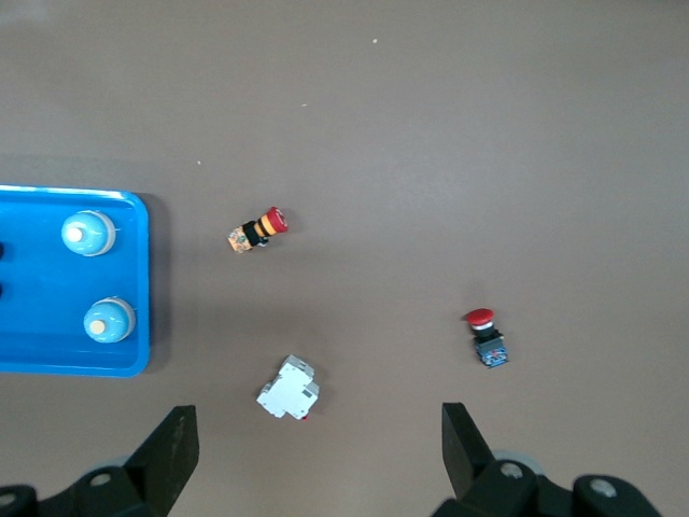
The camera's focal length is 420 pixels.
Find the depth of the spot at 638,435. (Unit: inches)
Depth: 25 inches.
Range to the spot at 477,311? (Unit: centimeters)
Depth: 59 centimeters.
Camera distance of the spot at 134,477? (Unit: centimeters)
Roughly 11 centimeters.
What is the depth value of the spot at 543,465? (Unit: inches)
The spot at 543,465 sits about 25 inches away.
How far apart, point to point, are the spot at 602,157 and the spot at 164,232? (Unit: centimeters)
~62 centimeters
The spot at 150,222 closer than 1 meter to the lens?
Yep.
